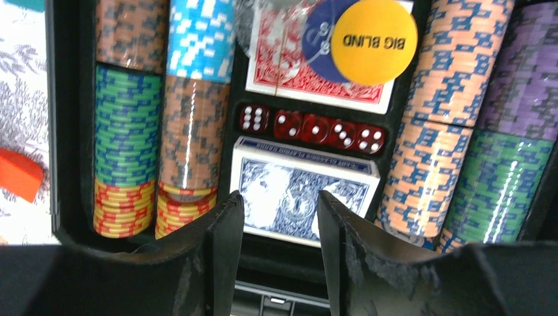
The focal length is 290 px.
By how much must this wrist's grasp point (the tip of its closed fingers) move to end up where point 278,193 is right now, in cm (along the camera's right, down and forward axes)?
(-0.1, 0.3, 3.7)

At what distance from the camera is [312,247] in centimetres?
20.6

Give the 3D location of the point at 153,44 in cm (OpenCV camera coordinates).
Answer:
(-7.7, -7.0, 17.0)

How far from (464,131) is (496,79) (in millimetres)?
38

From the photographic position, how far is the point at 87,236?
0.194 m

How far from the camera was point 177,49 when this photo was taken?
0.523 ft

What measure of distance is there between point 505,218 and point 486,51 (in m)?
0.094

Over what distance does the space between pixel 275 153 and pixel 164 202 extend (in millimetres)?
79

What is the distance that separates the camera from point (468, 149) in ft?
0.571

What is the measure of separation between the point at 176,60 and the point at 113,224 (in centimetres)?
11.5

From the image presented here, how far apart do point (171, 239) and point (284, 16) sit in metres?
0.138

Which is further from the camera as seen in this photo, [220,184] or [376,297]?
[220,184]

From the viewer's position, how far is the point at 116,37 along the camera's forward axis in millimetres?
161

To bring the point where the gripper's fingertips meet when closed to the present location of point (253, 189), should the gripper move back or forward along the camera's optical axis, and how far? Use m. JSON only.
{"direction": "forward", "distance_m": 0.037}

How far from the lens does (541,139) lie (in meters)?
0.152

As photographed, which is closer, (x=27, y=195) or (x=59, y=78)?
(x=59, y=78)

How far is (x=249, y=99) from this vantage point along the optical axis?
0.602ft

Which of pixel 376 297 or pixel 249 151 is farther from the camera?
pixel 249 151

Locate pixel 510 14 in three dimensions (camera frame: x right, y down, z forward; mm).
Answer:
(124, -80, 153)

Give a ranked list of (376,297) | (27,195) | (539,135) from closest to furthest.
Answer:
1. (376,297)
2. (539,135)
3. (27,195)

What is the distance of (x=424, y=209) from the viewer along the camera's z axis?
0.166 metres

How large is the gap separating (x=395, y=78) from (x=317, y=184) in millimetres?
79

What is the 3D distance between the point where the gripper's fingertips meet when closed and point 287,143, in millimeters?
51

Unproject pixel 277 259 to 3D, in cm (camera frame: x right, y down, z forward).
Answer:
(-0.3, 6.7, 19.2)

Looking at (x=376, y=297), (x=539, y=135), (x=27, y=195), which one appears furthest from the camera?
(x=27, y=195)

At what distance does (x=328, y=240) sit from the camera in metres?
0.107

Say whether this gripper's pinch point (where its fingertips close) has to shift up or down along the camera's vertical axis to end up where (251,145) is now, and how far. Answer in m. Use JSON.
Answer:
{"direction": "up", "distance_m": 0.028}
